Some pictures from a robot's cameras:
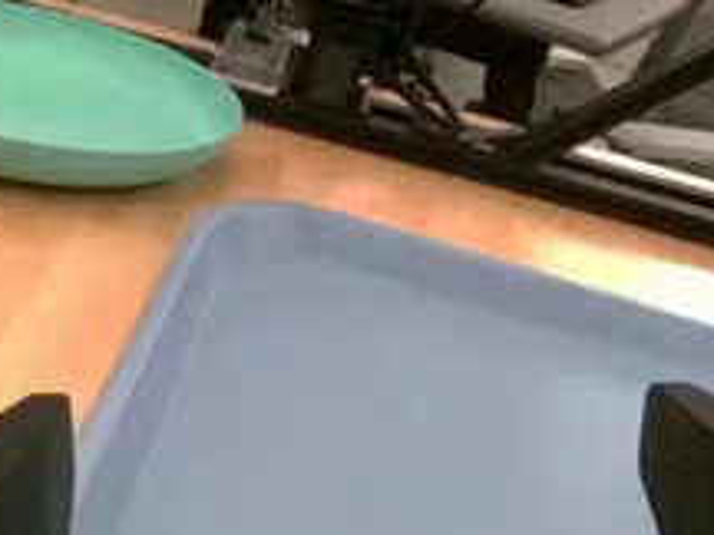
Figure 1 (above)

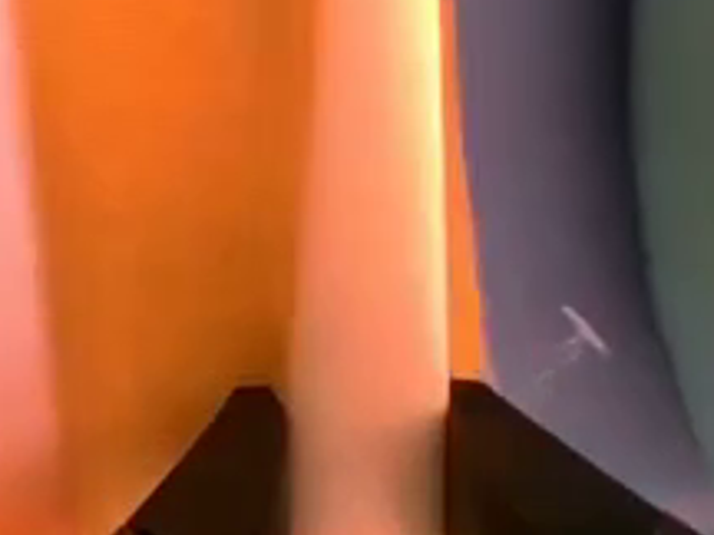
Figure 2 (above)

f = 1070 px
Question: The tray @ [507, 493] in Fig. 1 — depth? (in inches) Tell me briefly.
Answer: 16.9 in, roughly.

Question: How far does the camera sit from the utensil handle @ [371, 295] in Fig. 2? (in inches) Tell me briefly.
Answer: Maybe 4.0 in.

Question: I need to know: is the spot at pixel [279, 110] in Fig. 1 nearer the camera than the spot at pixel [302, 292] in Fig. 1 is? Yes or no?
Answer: No

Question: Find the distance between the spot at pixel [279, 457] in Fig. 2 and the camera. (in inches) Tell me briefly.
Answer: Looks like 3.6 in.

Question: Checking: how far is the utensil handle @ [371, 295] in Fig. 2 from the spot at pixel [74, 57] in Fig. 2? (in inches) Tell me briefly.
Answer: roughly 1.4 in

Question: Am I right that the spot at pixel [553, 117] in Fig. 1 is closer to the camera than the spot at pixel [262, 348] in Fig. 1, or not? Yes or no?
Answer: No

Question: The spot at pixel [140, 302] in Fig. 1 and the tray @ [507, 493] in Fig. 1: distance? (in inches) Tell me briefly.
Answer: About 7.0 in.

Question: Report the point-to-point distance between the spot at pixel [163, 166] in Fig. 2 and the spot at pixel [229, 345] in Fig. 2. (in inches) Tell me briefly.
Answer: My estimate is 0.8 in.

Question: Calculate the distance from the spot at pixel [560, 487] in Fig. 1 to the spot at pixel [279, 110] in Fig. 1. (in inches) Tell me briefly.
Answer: 15.4 in

